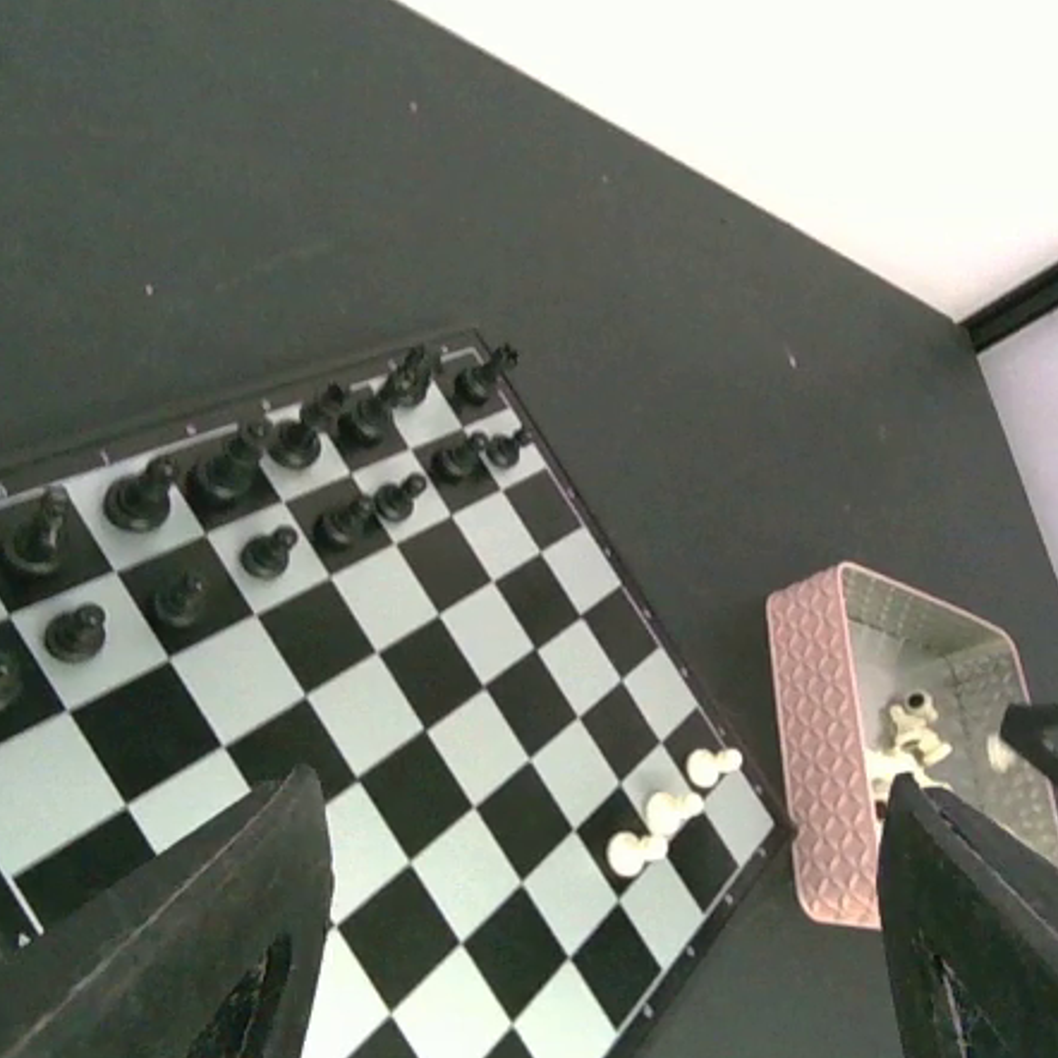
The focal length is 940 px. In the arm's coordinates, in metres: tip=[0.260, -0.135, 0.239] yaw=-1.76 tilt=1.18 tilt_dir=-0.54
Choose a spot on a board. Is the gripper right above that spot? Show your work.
Board: at (489, 702)
Where the gripper would land: (70, 1015)
Gap right in the picture ≈ 0.113 m
Gap up in the picture ≈ 0.115 m
Picture right, in the arm's axes = (cos(yaw), sin(yaw)) = (cos(-1.76), sin(-1.76)) = (-0.188, -0.982)
Picture up, in the arm's axes = (-sin(yaw), cos(yaw)) = (0.982, -0.188)
Move = gap right × picture right + gap up × picture up = 0.113 × (-0.188, -0.982) + 0.115 × (0.982, -0.188) = (0.092, -0.133) m
Goal = tip + move = (0.260, -0.135) + (0.092, -0.133) = (0.352, -0.268) m
Distance to move = √(0.092² + (-0.133)²) = 0.162 m
Lined up (within 0.02 m)? 0.162 ≥ 0.02, so no
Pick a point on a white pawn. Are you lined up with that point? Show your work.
White pawn: at (707, 767)
Where the gripper would land: (70, 1015)
Gap right in the picture ≈ 0.219 m
Gap up in the picture ≈ 0.112 m
Picture right, in the arm's axes = (cos(yaw), sin(yaw)) = (cos(-1.76), sin(-1.76)) = (-0.188, -0.982)
Picture up, in the arm's axes = (-sin(yaw), cos(yaw)) = (0.982, -0.188)
Move = gap right × picture right + gap up × picture up = 0.219 × (-0.188, -0.982) + 0.112 × (0.982, -0.188) = (0.069, -0.236) m
Goal = tip + move = (0.260, -0.135) + (0.069, -0.236) = (0.329, -0.371) m
Distance to move = √(0.069² + (-0.236)²) = 0.246 m
Lined up (within 0.02 m)? 0.246 ≥ 0.02, so no
